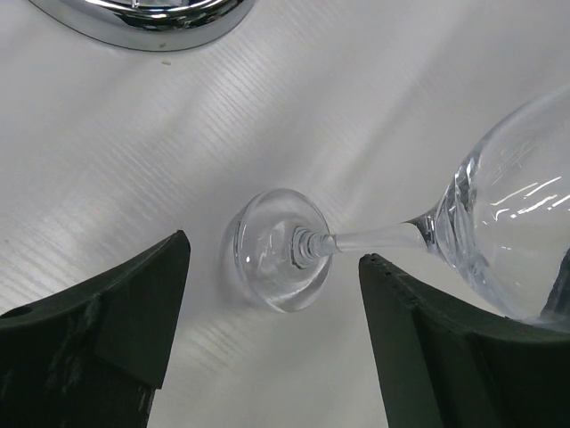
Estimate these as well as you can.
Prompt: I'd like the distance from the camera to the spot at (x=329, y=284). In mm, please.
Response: 220 mm.

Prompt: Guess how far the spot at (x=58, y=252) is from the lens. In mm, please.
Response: 166 mm.

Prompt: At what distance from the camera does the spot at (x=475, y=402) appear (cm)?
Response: 6.2 cm.

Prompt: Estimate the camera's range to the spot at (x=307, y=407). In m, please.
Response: 0.213 m.

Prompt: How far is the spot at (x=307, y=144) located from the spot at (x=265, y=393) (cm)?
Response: 15.1 cm.

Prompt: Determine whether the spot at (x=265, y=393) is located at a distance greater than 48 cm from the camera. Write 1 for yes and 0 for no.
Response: 0

